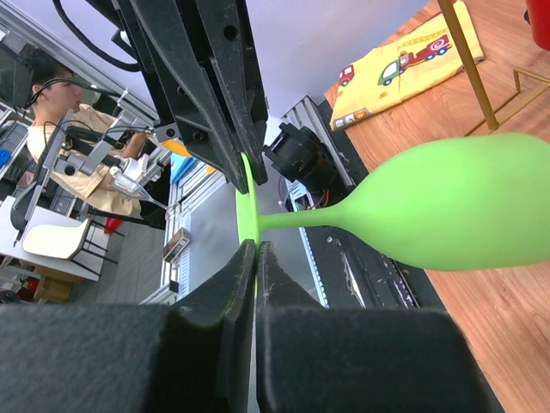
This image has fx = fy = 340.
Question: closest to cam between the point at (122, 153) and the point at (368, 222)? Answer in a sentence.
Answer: Of the two, the point at (122, 153) and the point at (368, 222), the one nearest the camera is the point at (368, 222).

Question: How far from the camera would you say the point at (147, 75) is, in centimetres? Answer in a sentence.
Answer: Along the camera's viewing axis, the point at (147, 75) is 20.4 cm out.

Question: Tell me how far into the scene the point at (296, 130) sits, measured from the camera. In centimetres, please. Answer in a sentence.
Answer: The distance from the camera to the point at (296, 130) is 54.2 cm.

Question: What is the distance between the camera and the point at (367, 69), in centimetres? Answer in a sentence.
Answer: The point at (367, 69) appears at a camera distance of 70.7 cm.

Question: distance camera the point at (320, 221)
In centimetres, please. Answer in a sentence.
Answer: The camera sees the point at (320, 221) at a depth of 17.4 cm.

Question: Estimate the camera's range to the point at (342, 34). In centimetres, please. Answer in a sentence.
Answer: The point at (342, 34) lies at roughly 75.9 cm from the camera.

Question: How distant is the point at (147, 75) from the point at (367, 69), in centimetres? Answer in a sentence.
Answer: The distance of the point at (367, 69) from the point at (147, 75) is about 61.1 cm.

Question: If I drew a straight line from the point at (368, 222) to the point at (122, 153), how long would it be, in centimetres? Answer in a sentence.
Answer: The straight-line distance between the point at (368, 222) and the point at (122, 153) is 149.5 cm.

